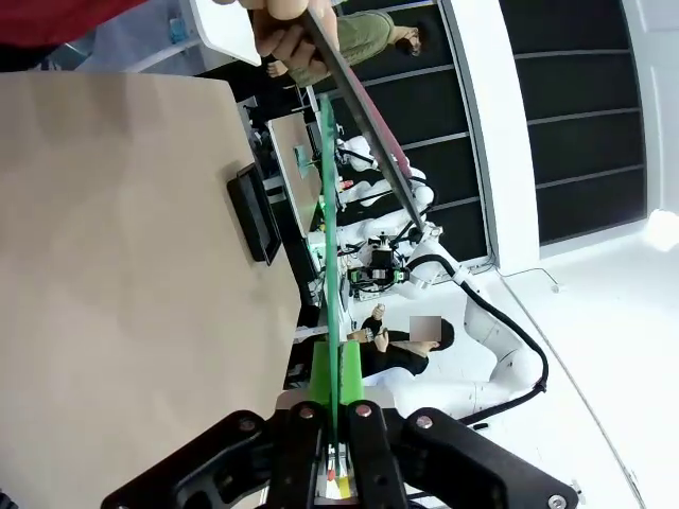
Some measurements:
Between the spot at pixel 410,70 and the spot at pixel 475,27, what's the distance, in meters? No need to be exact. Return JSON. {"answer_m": 1.0}
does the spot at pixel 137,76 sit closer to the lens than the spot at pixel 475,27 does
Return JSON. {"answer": true}
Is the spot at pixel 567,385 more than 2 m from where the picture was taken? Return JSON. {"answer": true}
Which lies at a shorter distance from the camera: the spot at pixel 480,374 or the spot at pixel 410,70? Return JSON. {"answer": "spot at pixel 480,374"}
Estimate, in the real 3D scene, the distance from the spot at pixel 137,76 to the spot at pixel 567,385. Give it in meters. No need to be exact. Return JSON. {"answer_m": 3.6}
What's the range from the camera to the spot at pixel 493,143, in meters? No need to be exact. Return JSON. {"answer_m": 4.2}
